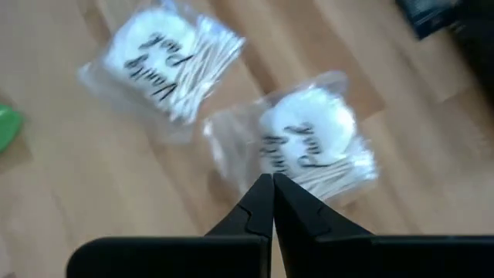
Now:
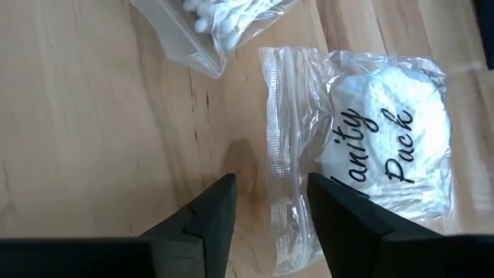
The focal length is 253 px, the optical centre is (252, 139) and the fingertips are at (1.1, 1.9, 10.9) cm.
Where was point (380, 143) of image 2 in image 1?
[290, 149]
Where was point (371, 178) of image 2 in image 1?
[293, 172]
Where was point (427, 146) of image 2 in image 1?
[332, 139]
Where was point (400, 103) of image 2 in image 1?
[300, 118]
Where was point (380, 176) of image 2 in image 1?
[299, 169]
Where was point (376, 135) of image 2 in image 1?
[286, 145]
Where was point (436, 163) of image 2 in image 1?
[347, 146]
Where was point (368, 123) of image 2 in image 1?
[276, 140]
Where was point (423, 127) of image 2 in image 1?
[324, 128]
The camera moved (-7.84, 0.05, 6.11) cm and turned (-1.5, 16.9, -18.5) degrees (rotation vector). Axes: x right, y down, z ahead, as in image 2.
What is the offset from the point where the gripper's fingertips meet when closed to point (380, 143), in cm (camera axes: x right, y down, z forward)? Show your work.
In image 1: (290, 149)
Lens distortion: small
With the camera's turn undone = (290, 149) rotated by (1.5, -16.9, 18.5) degrees = (212, 142)
Parallax in x = 212 − 380 = -168 px
Pixels from centre = 212 − 252 = -40 px
Depth = (focal length × move right − pixels from centre × move ahead) ÷ parallax = (253 × (-7.84) − (-40) × 6.11) ÷ (-168) = (-1983.52 − (-244.4)) ÷ (-168) = -1739.12 ÷ (-168) = 10.4 cm
Right of the camera = (x − centre x) × depth ÷ focal length = (380 − 252) × 10.4 ÷ 253 = 5.3 cm
Down from the camera = (y − centre y) × depth ÷ focal length = (143 − 139) × 10.4 ÷ 253 = 0.2 cm
From the fingertips = (right, down, depth) − fingertips = (5.3, 0.2, 10.4) − (1.1, 1.9, 10.9) = (4.2, -1.7, -0.5) cm
If I closed now, would that point be between the fingertips? maybe
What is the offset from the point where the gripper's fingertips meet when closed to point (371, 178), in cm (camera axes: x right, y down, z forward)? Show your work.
In image 1: (293, 172)
Lens distortion: small
With the camera's turn undone = (293, 172) rotated by (1.5, -16.9, 18.5) degrees = (208, 165)
Parallax in x = 208 − 371 = -163 px
Pixels from centre = 208 − 252 = -44 px
Depth = (focal length × move right − pixels from centre × move ahead) ÷ parallax = (253 × (-7.84) − (-44) × 6.11) ÷ (-163) = (-1983.52 − (-268.84)) ÷ (-163) = -1714.68 ÷ (-163) = 10.5 cm
Right of the camera = (x − centre x) × depth ÷ focal length = (371 − 252) × 10.5 ÷ 253 = 4.9 cm
Down from the camera = (y − centre y) × depth ÷ focal length = (178 − 139) × 10.5 ÷ 253 = 1.6 cm
From the fingertips = (right, down, depth) − fingertips = (4.9, 1.6, 10.5) − (1.1, 1.9, 10.9) = (3.8, -0.3, -0.4) cm
If I closed now, would that point be between the fingertips? maybe
